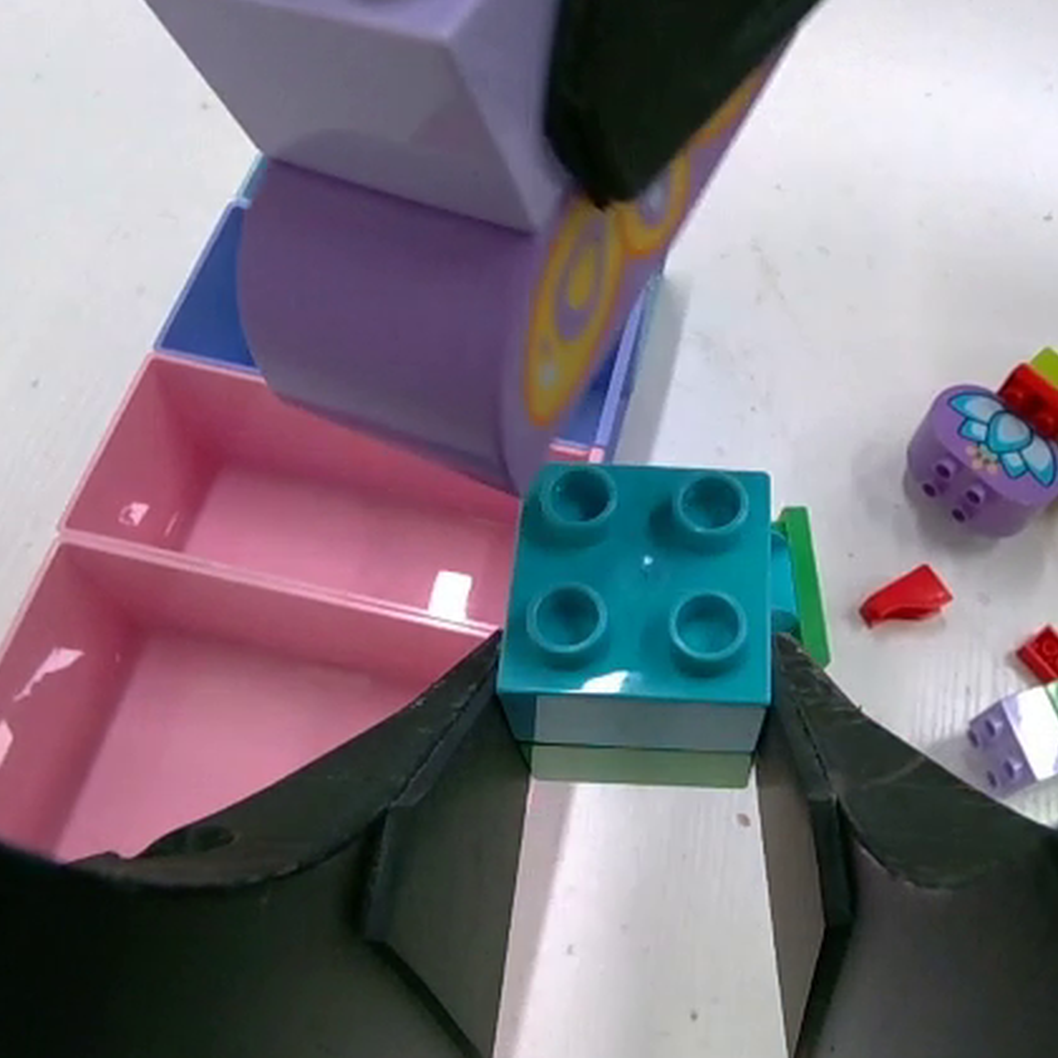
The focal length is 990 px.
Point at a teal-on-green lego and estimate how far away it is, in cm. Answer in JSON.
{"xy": [638, 605], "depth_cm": 12.2}
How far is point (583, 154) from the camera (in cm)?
7.8
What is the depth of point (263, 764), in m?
0.359
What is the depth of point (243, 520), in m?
0.399
